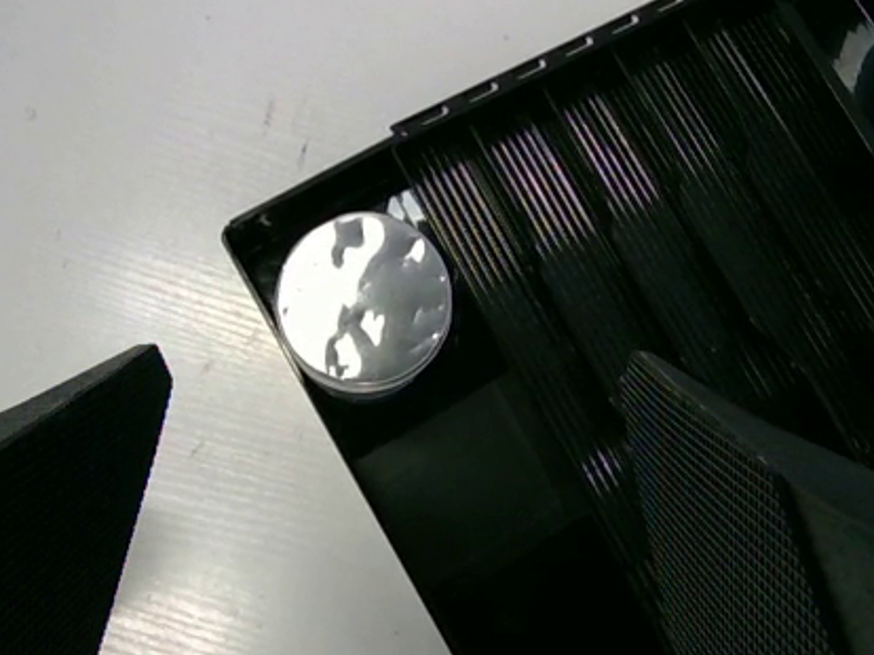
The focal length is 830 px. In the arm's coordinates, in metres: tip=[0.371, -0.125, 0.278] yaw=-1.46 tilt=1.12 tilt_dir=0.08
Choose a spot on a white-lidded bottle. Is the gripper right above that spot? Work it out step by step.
White-lidded bottle: at (364, 301)
Where the gripper would land: (372, 429)
Error right in the image ≈ -0.005 m
Error up in the image ≈ 0.034 m
Image right, in the arm's axes = (cos(yaw), sin(yaw)) = (cos(-1.46), sin(-1.46)) = (0.111, -0.994)
Image up, in the arm's axes = (-sin(yaw), cos(yaw)) = (0.994, 0.111)
Move = error right * image right + error up * image up = -0.005 * (0.111, -0.994) + 0.034 * (0.994, 0.111) = (0.033, 0.009) m
Target = tip + move = (0.371, -0.125) + (0.033, 0.009) = (0.404, -0.116) m
Length of the move = sqrt(0.033^2 + 0.009^2) = 0.034 m
Lined up (within 0.02 m)? 0.034 >= 0.02, so no
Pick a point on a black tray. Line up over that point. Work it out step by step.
Black tray: at (744, 178)
Where the gripper would land: (372, 429)
Error right in the image ≈ 0.193 m
Error up in the image ≈ 0.133 m
Image right, in the arm's axes = (cos(yaw), sin(yaw)) = (cos(-1.46), sin(-1.46)) = (0.111, -0.994)
Image up, in the arm's axes = (-sin(yaw), cos(yaw)) = (0.994, 0.111)
Move = error right * image right + error up * image up = 0.193 * (0.111, -0.994) + 0.133 * (0.994, 0.111) = (0.154, -0.177) m
Target = tip + move = (0.371, -0.125) + (0.154, -0.177) = (0.525, -0.302) m
Length of the move = sqrt(0.154^2 + (-0.177)^2) = 0.235 m
Lined up already (within 0.02 m)? 0.235 >= 0.02, so no
